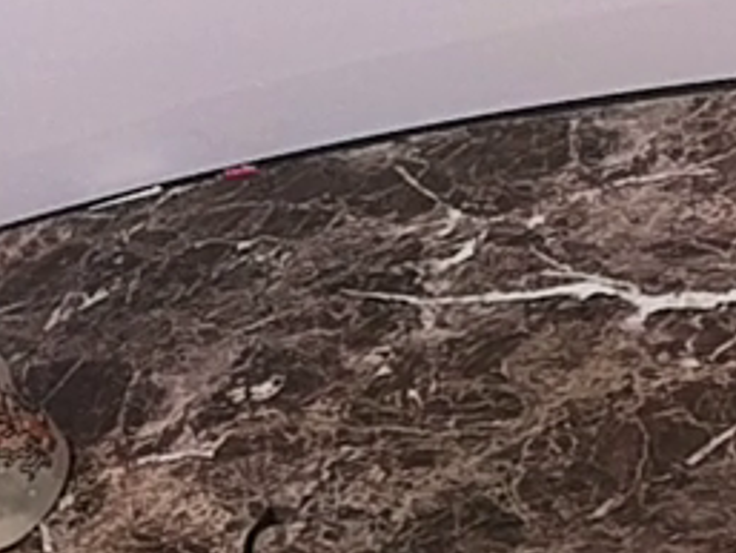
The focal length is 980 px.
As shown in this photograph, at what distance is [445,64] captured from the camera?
0.539m

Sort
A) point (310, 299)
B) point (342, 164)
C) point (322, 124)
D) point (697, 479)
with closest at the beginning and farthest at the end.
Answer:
point (697, 479)
point (310, 299)
point (342, 164)
point (322, 124)

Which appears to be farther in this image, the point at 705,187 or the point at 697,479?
the point at 705,187

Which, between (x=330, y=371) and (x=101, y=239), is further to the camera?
(x=101, y=239)

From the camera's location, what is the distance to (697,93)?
1.583 feet

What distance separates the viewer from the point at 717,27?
19.03 inches

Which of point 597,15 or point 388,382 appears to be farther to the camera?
point 597,15

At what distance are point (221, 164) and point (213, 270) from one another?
12.6 centimetres

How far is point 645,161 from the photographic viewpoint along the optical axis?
0.454 m

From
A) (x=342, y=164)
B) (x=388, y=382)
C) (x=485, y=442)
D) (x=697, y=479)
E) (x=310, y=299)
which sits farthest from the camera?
(x=342, y=164)

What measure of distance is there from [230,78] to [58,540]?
28.2 centimetres

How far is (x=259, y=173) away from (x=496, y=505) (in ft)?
0.946

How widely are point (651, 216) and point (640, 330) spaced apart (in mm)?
68

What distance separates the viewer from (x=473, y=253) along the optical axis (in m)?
0.450

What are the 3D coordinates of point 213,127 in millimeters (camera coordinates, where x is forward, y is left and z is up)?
(601, 96, 93)

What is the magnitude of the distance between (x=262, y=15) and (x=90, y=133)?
6.10 inches

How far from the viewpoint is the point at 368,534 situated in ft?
1.186

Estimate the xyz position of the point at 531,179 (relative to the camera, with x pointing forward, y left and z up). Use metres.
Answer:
(0.475, -0.079, 0.048)

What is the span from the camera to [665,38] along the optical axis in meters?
0.496

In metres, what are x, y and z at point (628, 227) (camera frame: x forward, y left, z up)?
(0.426, -0.115, 0.023)

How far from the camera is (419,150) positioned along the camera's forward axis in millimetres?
526

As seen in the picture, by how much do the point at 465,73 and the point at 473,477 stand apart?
26.0 cm

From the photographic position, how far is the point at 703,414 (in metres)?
0.343
